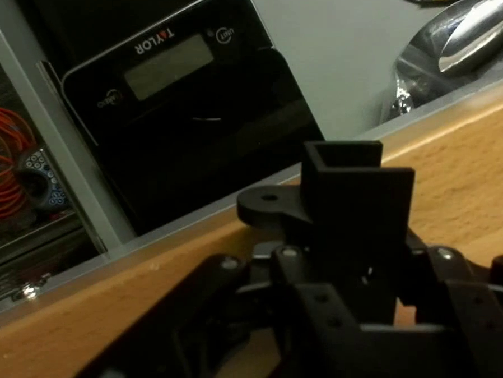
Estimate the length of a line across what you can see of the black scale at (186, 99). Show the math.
True size ≈ 15.1 cm
Edge pixels: (99, 162), (285, 60)
Size in the image = √((285 - 99)² + (162 - 60)²) = 212 px
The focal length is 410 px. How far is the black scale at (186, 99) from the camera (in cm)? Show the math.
Distance = focal length × true size / size in the image = 410 × 15.1 / 212 = 29.2 cm
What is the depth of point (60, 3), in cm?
28.4
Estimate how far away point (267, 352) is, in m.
0.206
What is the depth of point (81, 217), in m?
0.303
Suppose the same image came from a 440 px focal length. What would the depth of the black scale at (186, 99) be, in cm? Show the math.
Distance = focal length × true size / size in the image = 440 × 15.1 / 212 = 31.3 cm
